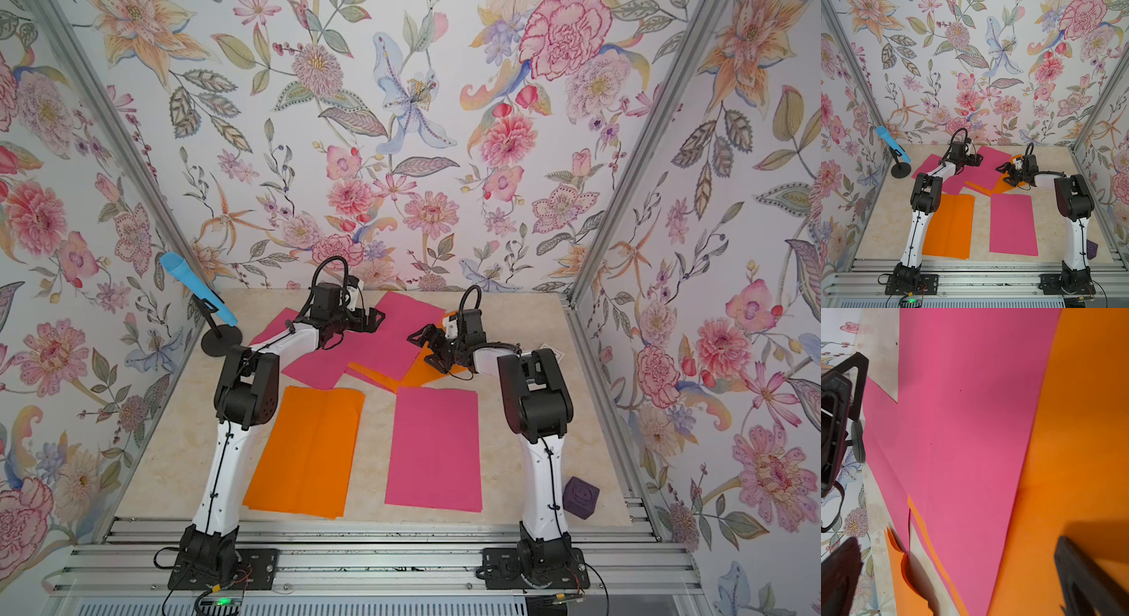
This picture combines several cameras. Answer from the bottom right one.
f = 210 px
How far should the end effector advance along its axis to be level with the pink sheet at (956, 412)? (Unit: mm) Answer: Projected onto the approach axis, the distance from the fingertips to the pink sheet at (956, 412) comes to 79 millimetres.
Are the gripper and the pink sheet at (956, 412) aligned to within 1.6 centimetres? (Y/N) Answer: N
